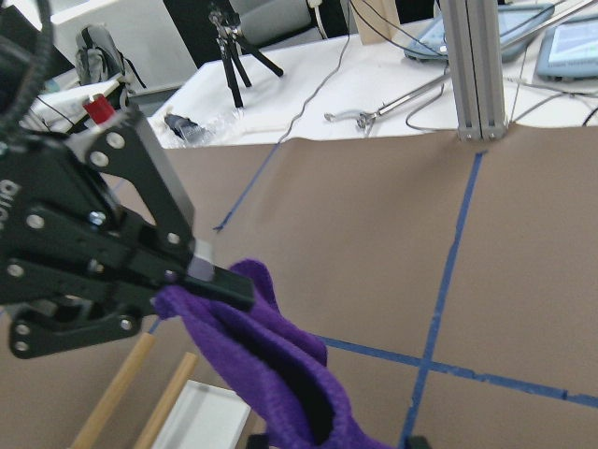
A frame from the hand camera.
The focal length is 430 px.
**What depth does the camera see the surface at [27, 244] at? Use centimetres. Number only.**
16.9

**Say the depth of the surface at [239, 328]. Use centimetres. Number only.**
18.2

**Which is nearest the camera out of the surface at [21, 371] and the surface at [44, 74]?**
surface at [44, 74]

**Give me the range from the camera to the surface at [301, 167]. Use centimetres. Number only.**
80.4

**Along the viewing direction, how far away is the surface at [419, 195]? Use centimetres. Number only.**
63.8

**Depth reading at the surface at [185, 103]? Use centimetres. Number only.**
152.9

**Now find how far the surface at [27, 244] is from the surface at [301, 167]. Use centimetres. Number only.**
65.3

